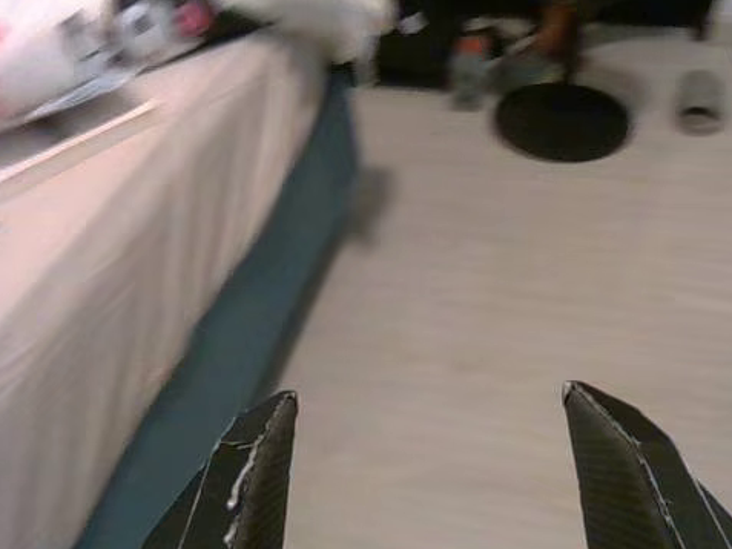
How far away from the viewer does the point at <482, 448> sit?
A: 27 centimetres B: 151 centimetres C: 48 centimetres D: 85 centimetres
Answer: D: 85 centimetres
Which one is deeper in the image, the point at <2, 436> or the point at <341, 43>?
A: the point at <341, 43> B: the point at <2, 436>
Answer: A: the point at <341, 43>
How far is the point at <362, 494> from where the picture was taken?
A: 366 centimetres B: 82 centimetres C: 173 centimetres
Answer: B: 82 centimetres
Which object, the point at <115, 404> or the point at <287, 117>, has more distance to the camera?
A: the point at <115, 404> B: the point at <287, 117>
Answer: B: the point at <287, 117>
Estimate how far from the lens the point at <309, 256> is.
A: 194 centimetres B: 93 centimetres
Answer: B: 93 centimetres
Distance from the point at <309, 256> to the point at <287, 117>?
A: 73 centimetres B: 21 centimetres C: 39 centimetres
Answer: B: 21 centimetres
